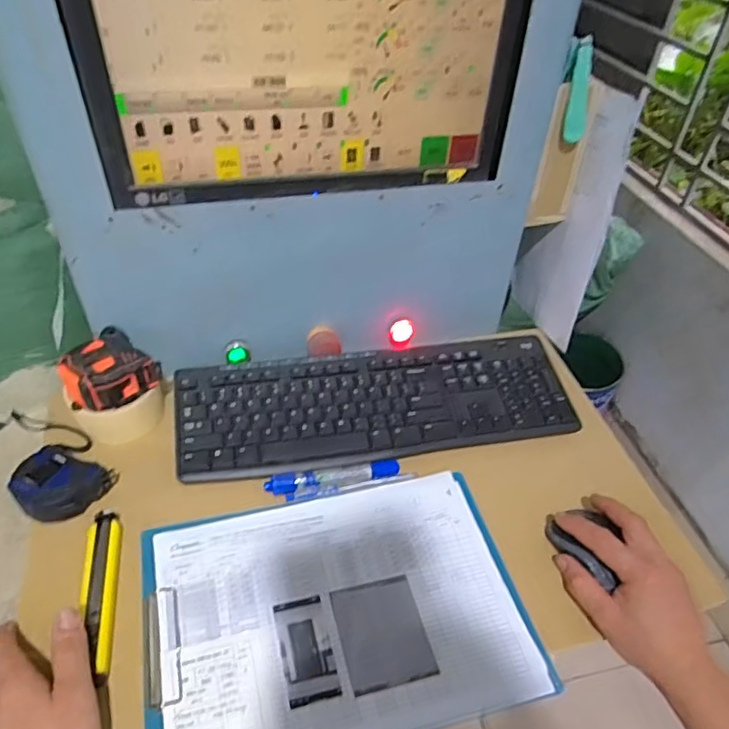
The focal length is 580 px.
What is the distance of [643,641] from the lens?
0.46 meters

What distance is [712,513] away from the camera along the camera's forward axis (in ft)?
5.26

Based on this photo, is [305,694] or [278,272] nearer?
[305,694]

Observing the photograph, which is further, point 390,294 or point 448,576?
point 390,294

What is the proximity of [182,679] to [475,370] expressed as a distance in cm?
43.5

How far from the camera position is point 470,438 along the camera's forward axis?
0.62 metres

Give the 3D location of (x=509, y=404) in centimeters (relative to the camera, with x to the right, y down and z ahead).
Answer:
(16.4, 4.7, 65.3)

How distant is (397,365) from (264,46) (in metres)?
0.34

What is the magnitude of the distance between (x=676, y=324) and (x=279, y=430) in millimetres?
1490

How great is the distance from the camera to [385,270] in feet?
2.18

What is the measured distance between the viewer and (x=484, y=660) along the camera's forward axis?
1.494ft

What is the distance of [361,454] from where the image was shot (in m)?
0.58

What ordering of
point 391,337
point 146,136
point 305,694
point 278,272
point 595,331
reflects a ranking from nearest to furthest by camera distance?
point 305,694 → point 146,136 → point 278,272 → point 391,337 → point 595,331

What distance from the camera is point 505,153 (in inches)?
23.74

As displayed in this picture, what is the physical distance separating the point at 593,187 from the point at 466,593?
0.45m

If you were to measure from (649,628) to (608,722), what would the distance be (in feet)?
3.51

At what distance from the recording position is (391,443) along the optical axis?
597 millimetres

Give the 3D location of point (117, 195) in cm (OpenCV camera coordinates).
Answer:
(-22.2, -15.1, 53.2)

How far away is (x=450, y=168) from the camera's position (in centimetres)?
60.3

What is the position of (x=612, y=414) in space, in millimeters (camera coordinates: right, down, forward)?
(870, 180, 2015)

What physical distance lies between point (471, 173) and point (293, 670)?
1.640ft

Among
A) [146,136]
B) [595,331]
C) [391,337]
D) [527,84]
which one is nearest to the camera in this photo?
[146,136]

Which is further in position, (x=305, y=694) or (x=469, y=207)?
(x=469, y=207)
